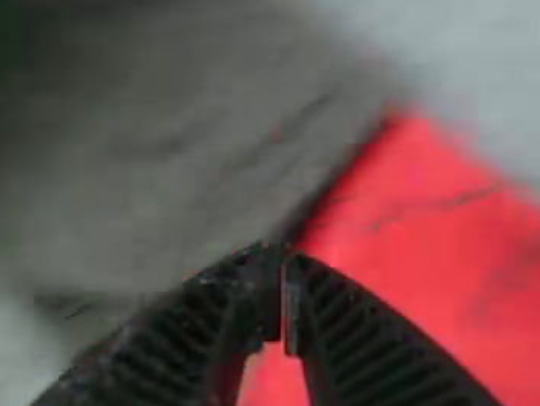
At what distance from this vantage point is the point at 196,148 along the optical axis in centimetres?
25.7

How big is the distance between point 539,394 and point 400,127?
0.112 metres

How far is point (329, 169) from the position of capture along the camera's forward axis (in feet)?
0.869

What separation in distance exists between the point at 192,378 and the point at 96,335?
0.175 meters

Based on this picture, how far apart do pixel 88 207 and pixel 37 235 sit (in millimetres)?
20

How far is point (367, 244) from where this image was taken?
252 millimetres

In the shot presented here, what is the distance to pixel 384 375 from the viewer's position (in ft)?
0.326

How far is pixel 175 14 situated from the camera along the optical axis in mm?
249

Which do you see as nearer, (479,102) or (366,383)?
(366,383)

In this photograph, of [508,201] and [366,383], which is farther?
[508,201]

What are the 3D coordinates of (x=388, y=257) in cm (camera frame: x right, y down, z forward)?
(4.3, 2.0, 25.4)

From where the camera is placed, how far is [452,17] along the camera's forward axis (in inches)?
10.38

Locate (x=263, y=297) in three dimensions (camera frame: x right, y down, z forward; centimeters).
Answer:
(-0.1, 1.6, 12.4)

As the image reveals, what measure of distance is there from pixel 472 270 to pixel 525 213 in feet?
0.109

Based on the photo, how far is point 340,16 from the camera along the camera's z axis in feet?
0.844

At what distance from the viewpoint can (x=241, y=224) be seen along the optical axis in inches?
10.39

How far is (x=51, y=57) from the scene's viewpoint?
24.6cm

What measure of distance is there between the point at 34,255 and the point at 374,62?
142mm

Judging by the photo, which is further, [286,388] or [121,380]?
[286,388]

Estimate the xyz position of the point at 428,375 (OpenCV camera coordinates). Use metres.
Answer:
(0.022, 0.024, 0.099)

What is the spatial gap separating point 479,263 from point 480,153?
45 mm
